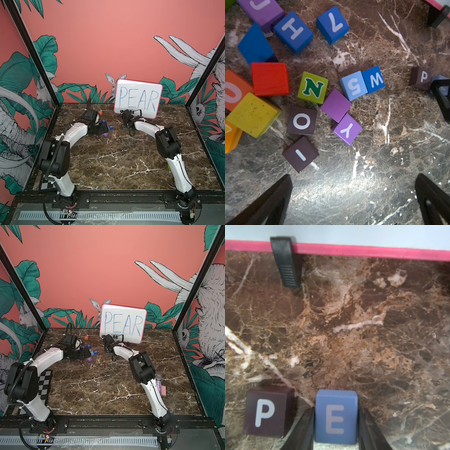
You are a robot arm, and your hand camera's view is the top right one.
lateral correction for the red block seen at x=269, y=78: Left.
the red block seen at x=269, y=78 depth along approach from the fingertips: 58 mm.
